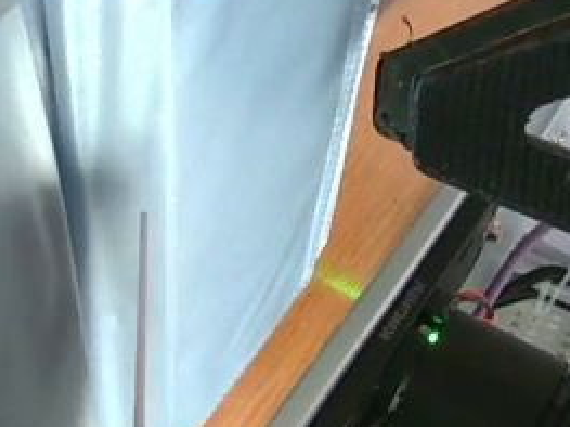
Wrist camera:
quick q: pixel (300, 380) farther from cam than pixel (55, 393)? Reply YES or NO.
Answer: YES
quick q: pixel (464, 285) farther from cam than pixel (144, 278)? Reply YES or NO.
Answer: YES
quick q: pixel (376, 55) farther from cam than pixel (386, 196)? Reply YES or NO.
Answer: NO
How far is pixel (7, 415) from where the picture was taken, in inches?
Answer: 3.6 in
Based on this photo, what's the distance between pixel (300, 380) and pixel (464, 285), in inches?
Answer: 7.7 in
